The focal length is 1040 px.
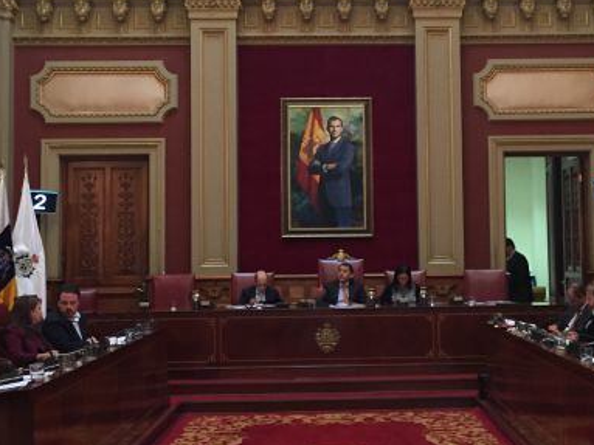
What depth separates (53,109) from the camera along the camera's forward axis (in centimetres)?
1284

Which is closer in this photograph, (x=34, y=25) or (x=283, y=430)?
(x=283, y=430)

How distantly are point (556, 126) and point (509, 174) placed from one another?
19.0ft

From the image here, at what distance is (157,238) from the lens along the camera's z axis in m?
12.7

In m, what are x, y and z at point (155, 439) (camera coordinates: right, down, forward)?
(-1.06, 1.63, 7.91)

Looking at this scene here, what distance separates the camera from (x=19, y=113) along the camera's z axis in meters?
12.9

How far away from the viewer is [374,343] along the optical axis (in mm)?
10015

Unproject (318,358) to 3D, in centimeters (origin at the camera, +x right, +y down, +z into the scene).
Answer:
(21, 130, 995)

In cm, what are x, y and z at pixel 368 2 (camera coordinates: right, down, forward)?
(89, -275, 1282)

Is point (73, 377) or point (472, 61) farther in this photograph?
point (472, 61)

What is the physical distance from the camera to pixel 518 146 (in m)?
12.7

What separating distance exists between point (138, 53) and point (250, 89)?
1.45 m

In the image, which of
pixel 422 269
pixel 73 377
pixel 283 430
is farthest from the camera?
pixel 422 269

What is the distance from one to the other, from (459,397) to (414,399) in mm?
401

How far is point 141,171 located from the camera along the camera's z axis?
42.4ft

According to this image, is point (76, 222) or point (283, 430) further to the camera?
point (76, 222)

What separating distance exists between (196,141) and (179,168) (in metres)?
0.42

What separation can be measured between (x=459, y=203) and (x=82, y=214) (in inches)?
183

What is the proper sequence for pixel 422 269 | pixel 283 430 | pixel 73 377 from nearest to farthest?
pixel 73 377, pixel 283 430, pixel 422 269

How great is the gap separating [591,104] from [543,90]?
2.05 feet

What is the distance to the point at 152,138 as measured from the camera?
1283cm

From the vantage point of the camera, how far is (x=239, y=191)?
12789mm

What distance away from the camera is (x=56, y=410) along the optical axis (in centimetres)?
552
